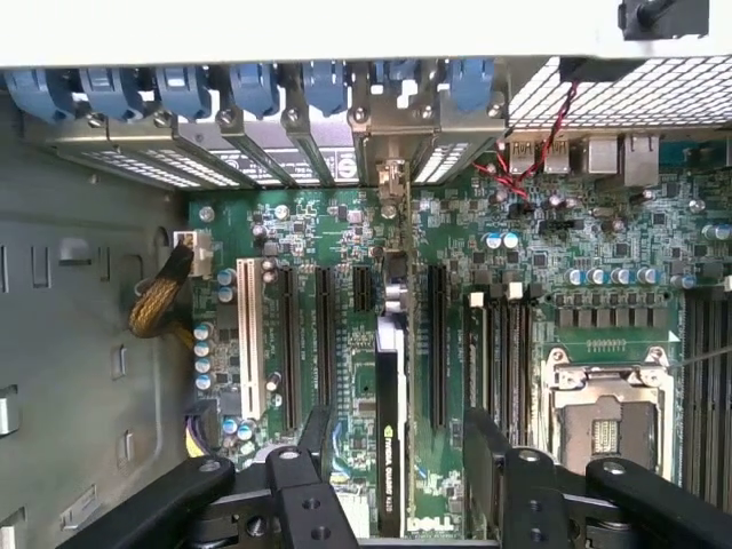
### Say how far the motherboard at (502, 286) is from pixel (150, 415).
0.185 metres

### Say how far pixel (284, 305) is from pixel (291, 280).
0.014 metres

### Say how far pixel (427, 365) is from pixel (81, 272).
0.170 metres

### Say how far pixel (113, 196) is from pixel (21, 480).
0.109 metres

